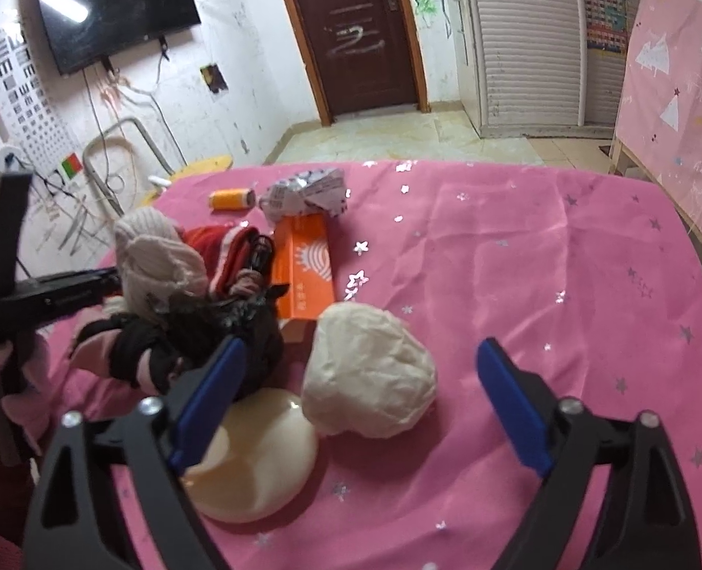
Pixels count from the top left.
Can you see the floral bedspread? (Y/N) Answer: N.
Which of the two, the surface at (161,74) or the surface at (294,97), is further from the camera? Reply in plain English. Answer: Depth comparison of the surface at (161,74) and the surface at (294,97): the farther is the surface at (294,97).
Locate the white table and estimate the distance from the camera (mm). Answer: I'd need a view that shows the white table, and this one doesn't.
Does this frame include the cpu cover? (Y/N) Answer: N.
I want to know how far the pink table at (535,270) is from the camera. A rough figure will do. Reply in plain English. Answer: By my estimate, the pink table at (535,270) is 159 millimetres from the camera.
